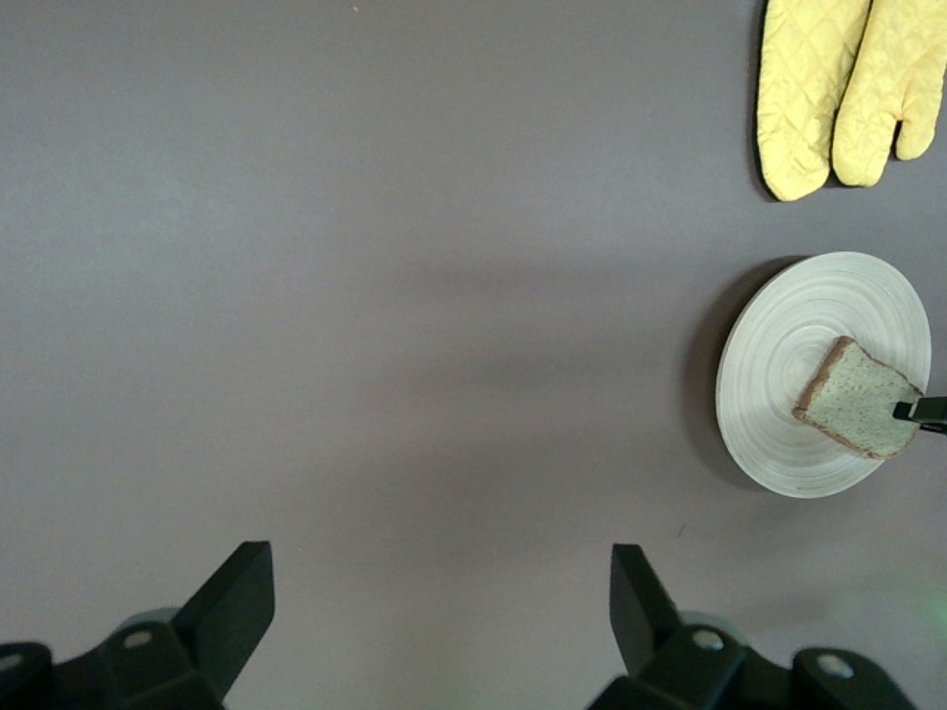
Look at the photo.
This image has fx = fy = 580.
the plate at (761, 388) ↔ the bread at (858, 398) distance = 14 cm.
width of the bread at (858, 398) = 11 cm.
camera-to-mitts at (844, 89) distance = 64 cm.
